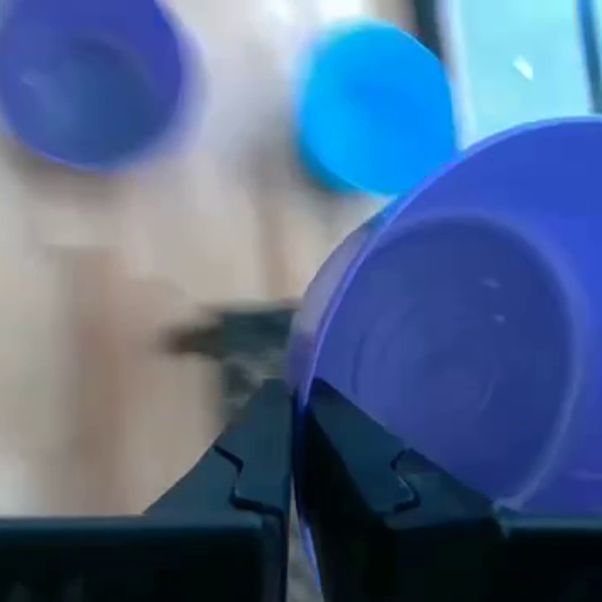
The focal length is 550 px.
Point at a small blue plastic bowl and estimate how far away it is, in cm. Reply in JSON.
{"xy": [376, 127], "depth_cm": 38.6}
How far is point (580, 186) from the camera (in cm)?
12.7
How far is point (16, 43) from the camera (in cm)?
32.8
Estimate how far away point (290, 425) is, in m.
0.08
